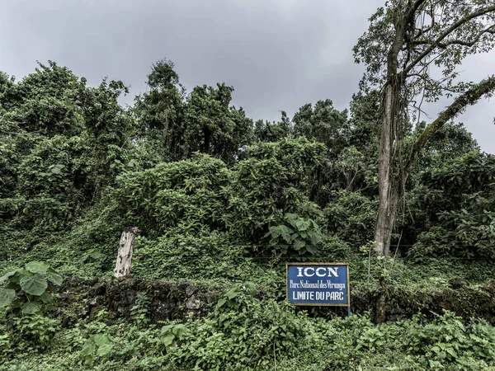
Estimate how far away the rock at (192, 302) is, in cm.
400.4
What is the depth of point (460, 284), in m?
3.987
